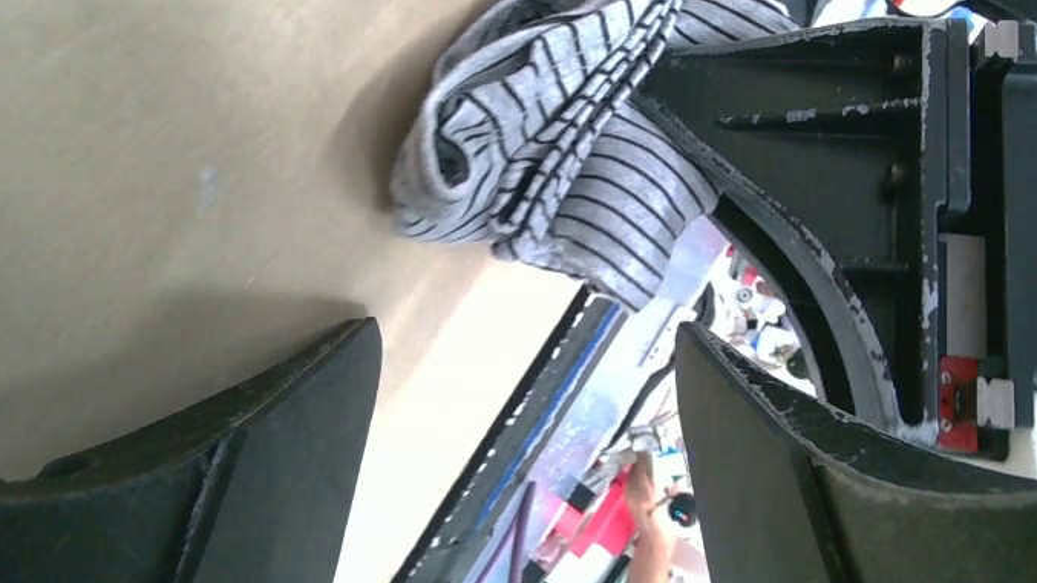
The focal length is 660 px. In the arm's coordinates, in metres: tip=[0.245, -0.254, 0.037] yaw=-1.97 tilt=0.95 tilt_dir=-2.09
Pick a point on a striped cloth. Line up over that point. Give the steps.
Striped cloth: pixel (541, 172)
Going straight down, the gripper lands at: (419, 260)
Gap right in the image ≈ 0.025 m
Gap up in the image ≈ 0.021 m
Image right, in the arm's axes = (cos(yaw), sin(yaw)) = (cos(-1.97), sin(-1.97)) = (-0.389, -0.921)
Image up, in the arm's axes = (-sin(yaw), cos(yaw)) = (0.921, -0.389)
Move = gap right × image right + gap up × image up = 0.025 × (-0.389, -0.921) + 0.021 × (0.921, -0.389) = (0.010, -0.031) m
Goal = tip + move = (0.245, -0.254) + (0.010, -0.031) = (0.255, -0.285) m
Length of the move = √(0.010² + (-0.031)²) = 0.033 m
Lined up before the move (within 0.02 m)? 0.033 ≥ 0.02, so no
